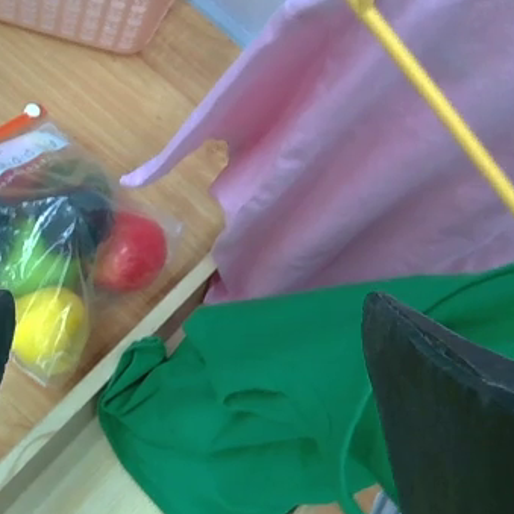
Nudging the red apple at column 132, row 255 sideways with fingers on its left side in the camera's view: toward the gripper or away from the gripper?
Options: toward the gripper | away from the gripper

toward the gripper

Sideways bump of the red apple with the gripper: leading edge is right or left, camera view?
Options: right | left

left

